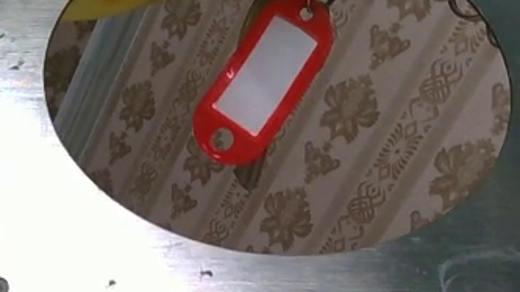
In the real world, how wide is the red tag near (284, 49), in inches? 0.8 inches.
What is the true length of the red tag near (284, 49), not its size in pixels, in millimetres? 46 millimetres.
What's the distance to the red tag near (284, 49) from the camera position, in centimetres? 14.9 centimetres.
